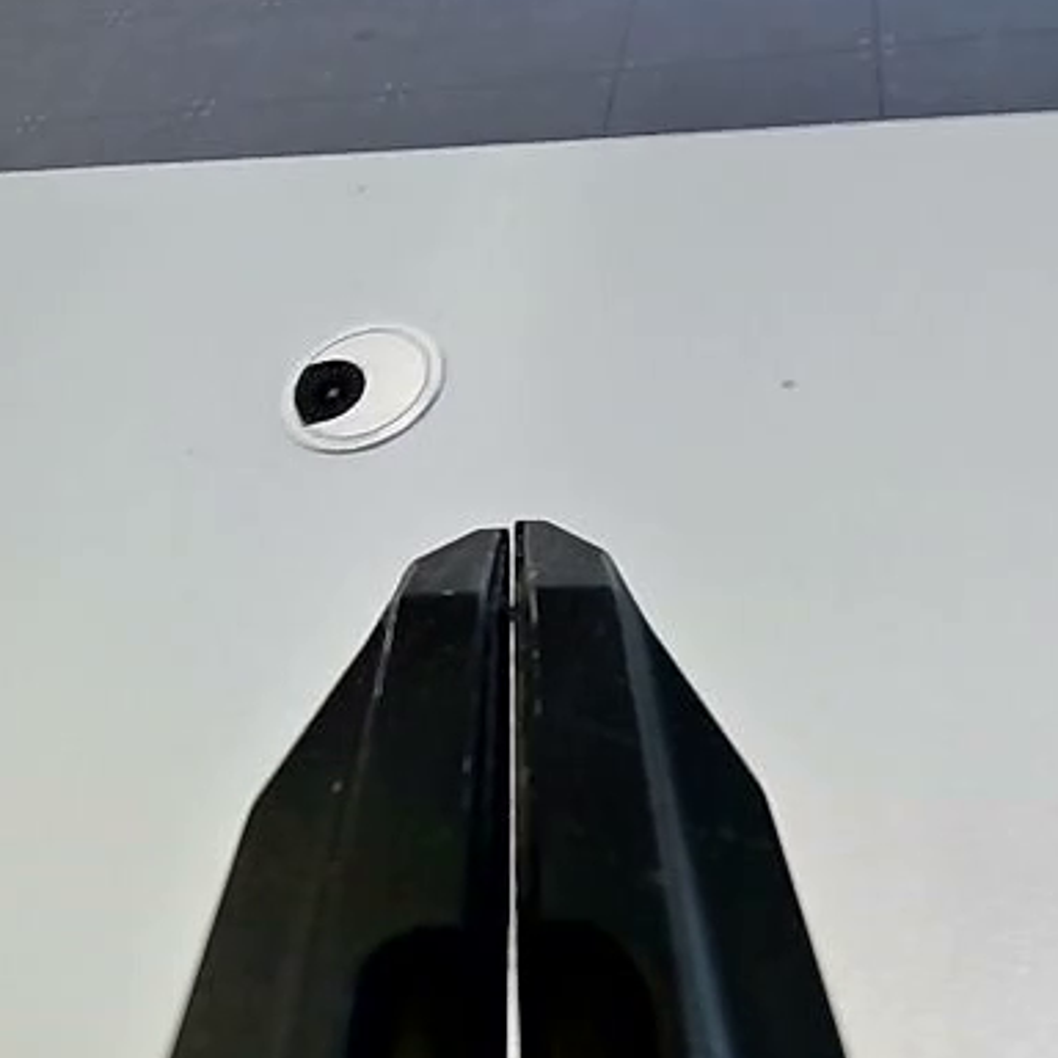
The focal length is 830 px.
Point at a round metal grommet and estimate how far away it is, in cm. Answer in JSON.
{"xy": [376, 378], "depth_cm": 29.7}
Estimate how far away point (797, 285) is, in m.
0.28
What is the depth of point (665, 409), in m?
0.26
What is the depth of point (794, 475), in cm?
24.0
